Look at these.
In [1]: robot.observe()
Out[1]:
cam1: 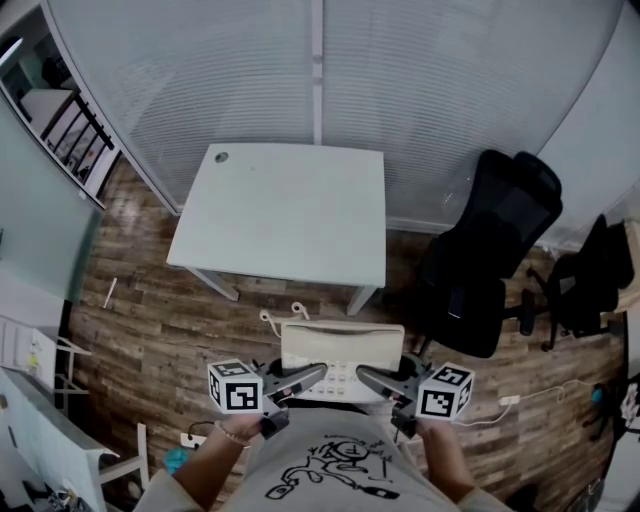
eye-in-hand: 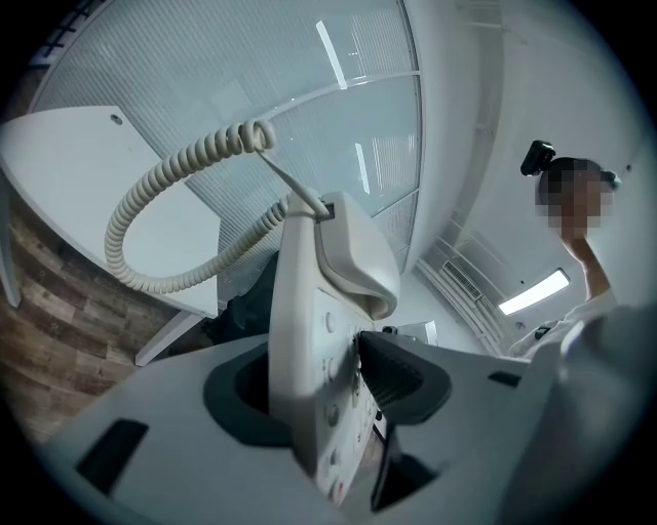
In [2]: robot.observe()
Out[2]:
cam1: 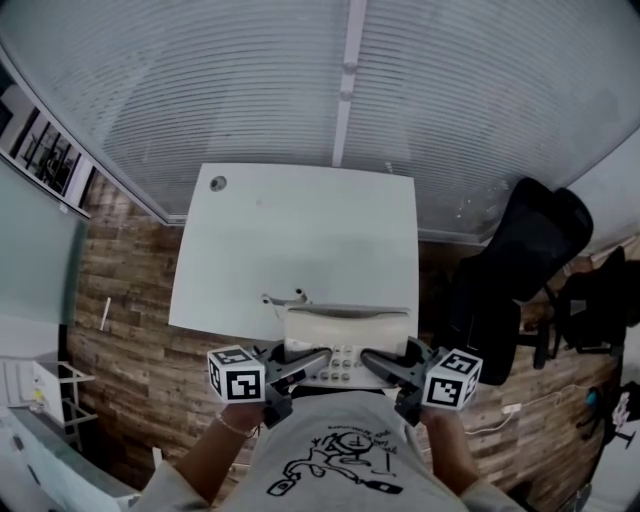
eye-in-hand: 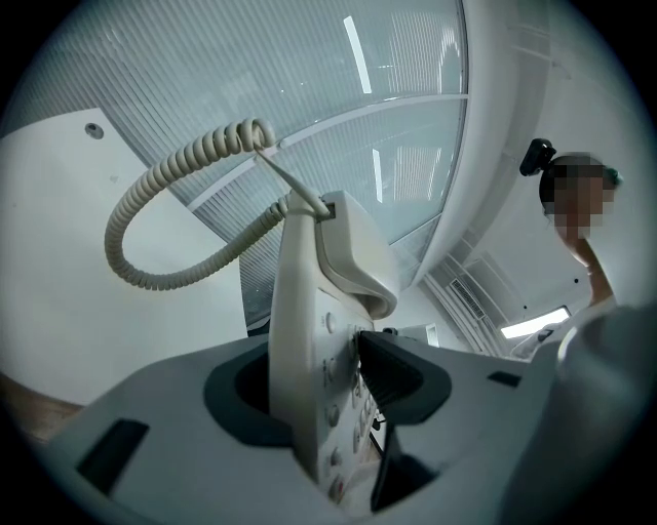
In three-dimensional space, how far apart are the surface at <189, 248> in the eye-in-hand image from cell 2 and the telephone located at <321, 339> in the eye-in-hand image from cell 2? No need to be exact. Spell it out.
fifty-six centimetres
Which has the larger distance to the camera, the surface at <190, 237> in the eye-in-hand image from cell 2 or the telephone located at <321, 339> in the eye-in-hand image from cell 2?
the surface at <190, 237> in the eye-in-hand image from cell 2
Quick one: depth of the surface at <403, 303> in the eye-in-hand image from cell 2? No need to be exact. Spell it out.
two hundred ninety-seven centimetres
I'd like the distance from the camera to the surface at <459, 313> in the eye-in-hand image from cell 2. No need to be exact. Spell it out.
two hundred twenty-one centimetres
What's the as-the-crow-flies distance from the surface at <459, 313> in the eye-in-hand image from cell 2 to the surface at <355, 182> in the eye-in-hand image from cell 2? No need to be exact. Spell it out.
two hundred ninety-seven centimetres
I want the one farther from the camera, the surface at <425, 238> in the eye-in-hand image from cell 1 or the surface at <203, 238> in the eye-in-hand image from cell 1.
the surface at <425, 238> in the eye-in-hand image from cell 1
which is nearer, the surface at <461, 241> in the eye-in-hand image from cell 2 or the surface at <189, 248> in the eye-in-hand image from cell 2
the surface at <189, 248> in the eye-in-hand image from cell 2
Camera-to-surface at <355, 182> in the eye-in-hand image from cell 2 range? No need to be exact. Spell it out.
seventy-two centimetres
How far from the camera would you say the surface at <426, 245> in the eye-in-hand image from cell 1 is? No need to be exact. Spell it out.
two hundred fifty-seven centimetres
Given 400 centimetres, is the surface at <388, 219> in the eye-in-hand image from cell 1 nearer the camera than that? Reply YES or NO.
YES
